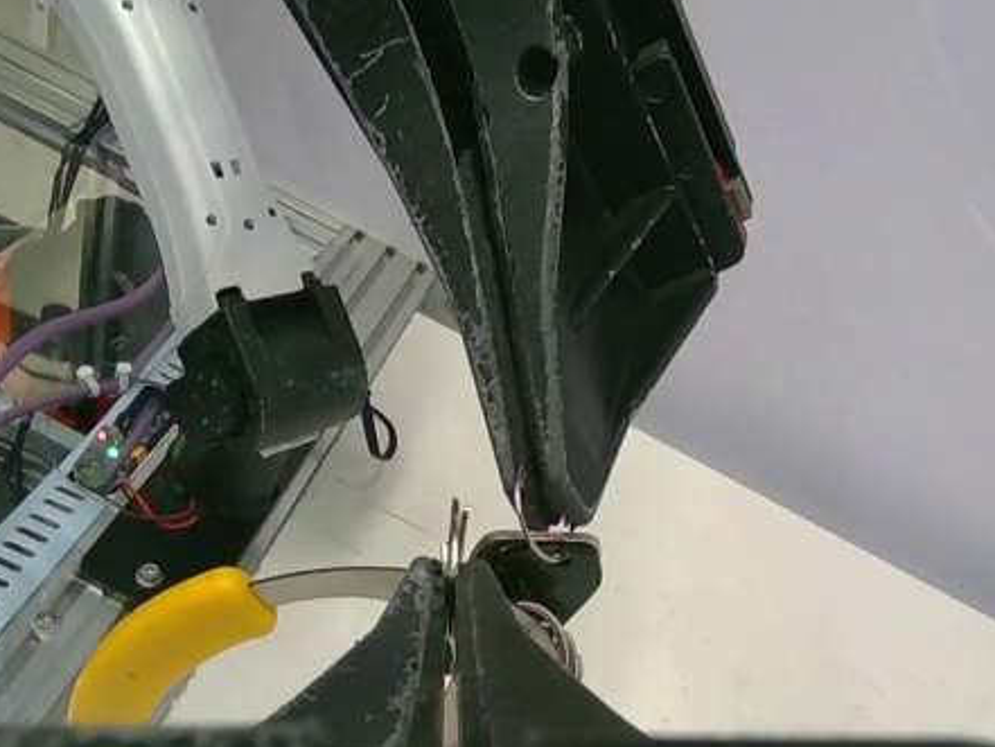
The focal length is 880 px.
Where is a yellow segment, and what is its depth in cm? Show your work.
Position in the image: (210, 614)
Edge pixels: (133, 611), (182, 679)
Size in the image = √((182 − 133)² + (679 − 611)²) = 84 px
Actual size ≈ 1.6 cm
Distance from the camera = focal length × actual size ÷ size in the image = 880 × 1.6 ÷ 84 = 16.8 cm
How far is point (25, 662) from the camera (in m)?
0.422
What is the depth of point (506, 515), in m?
0.608
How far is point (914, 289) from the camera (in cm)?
64.5
